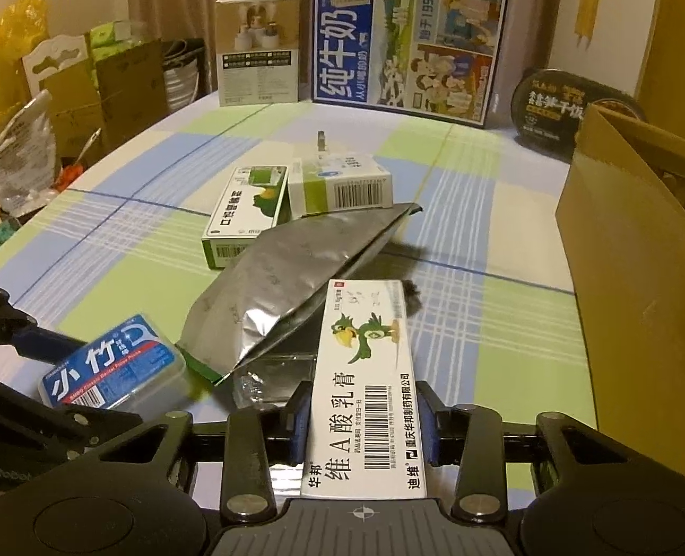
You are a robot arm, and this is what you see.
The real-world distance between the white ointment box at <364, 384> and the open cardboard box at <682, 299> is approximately 14.8 centimeters.
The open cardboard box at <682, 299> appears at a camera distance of 13.0 centimeters.
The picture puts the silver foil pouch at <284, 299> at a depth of 20.2 centimeters.
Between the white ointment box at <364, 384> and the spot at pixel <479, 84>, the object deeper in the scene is the spot at pixel <479, 84>.
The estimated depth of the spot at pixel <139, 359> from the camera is 18.9 centimeters.
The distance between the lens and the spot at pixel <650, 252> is 16.7 centimeters.
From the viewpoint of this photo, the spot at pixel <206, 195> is 38.1 centimeters away.
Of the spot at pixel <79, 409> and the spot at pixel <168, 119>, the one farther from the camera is the spot at pixel <168, 119>.
